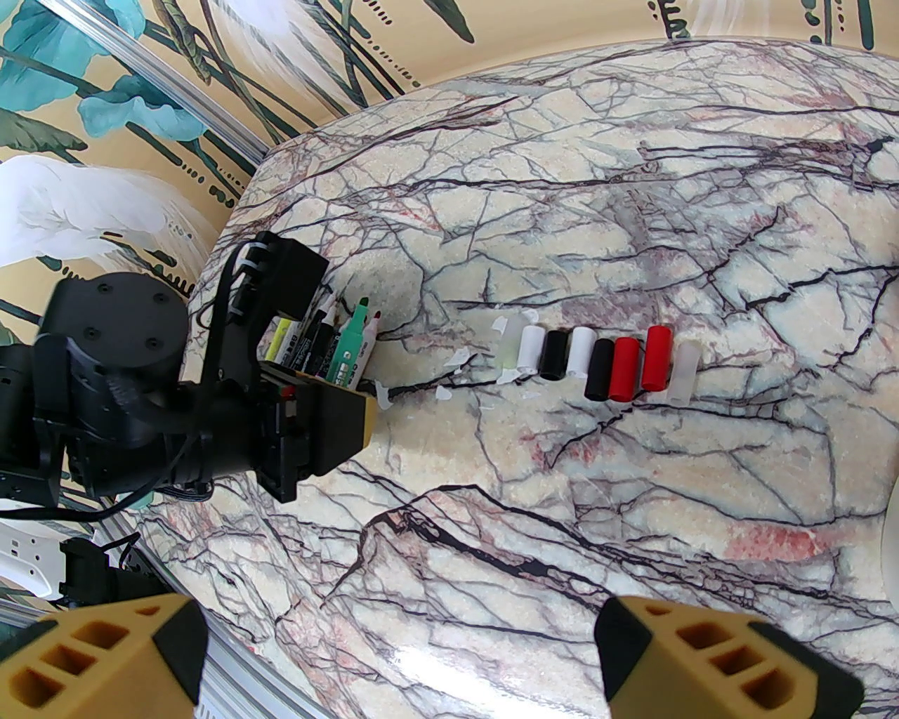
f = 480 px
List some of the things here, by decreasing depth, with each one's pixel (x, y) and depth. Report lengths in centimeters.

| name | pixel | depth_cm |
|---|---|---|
| white marker | [369, 332] | 40.4 |
| white cylinder | [533, 337] | 31.2 |
| black cylinder | [552, 365] | 29.8 |
| white cylinder | [583, 340] | 28.8 |
| black cylinder | [597, 387] | 27.3 |
| red cylinder | [626, 359] | 26.4 |
| red cylinder | [659, 345] | 25.4 |
| white cylinder | [687, 355] | 24.2 |

